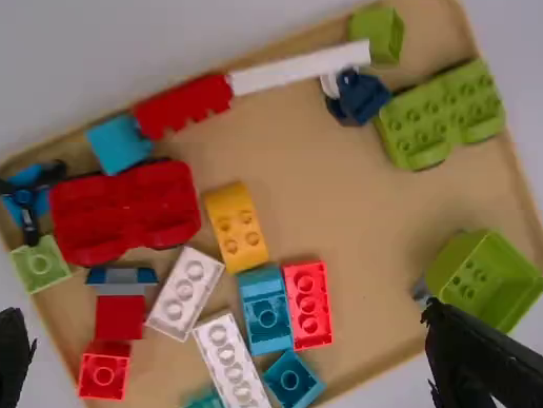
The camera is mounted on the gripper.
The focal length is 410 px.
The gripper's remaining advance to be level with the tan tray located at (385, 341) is 16.9 centimetres.
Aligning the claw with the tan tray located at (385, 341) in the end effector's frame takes 12.8 centimetres right and 18.9 centimetres down.
